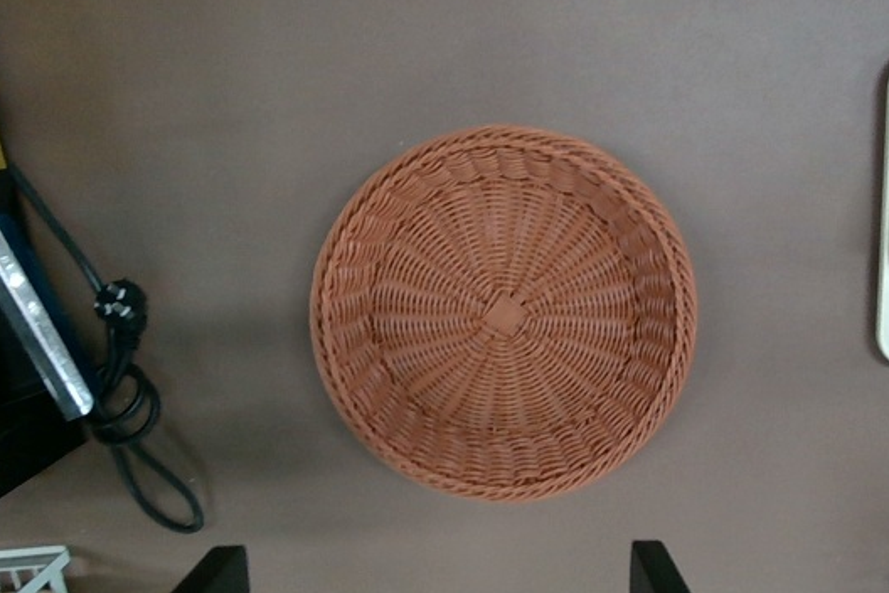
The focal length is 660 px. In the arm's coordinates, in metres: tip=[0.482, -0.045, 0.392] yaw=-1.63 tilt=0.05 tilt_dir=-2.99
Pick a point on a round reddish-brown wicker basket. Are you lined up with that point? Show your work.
Round reddish-brown wicker basket: pixel (502, 310)
Spot straight below the gripper: (502, 296)
Gap right in the image ≈ 0.000 m
Gap up in the image ≈ -0.012 m
Image right, in the arm's axes = (cos(yaw), sin(yaw)) = (cos(-1.63), sin(-1.63)) = (-0.059, -0.998)
Image up, in the arm's axes = (-sin(yaw), cos(yaw)) = (0.998, -0.059)
Move = gap right × image right + gap up × image up = 0.000 × (-0.059, -0.998) + (-0.012) × (0.998, -0.059) = (-0.012, 0.001) m
Target = tip + move = (0.482, -0.045) + (-0.012, 0.001) = (0.470, -0.044) m
Length of the move = √((-0.012)² + 0.001²) = 0.012 m
Lined up (within 0.02 m)? 0.012 < 0.02, so yes
